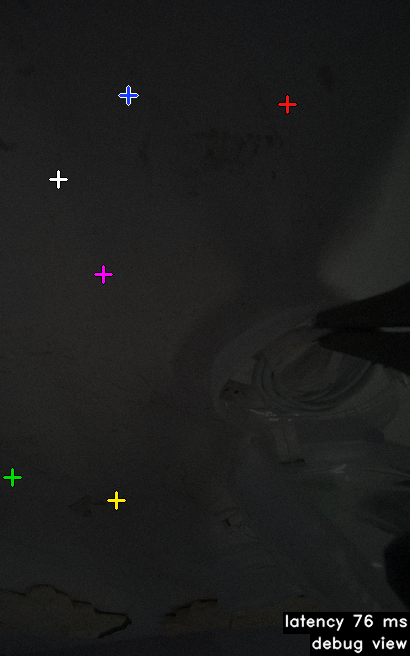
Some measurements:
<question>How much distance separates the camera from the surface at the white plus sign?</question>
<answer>approximately 0.082m</answer>
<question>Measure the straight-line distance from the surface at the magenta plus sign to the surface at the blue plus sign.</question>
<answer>approximately 0.060m</answer>
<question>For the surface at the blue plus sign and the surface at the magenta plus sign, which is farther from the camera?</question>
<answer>the surface at the magenta plus sign</answer>
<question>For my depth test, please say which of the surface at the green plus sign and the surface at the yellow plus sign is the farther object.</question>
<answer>the surface at the yellow plus sign</answer>
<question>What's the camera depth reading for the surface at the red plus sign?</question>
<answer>approximately 0.077m</answer>
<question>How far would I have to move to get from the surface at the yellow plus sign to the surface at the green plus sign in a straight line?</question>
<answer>approximately 0.075m</answer>
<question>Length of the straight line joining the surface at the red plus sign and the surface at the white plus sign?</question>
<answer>approximately 0.078m</answer>
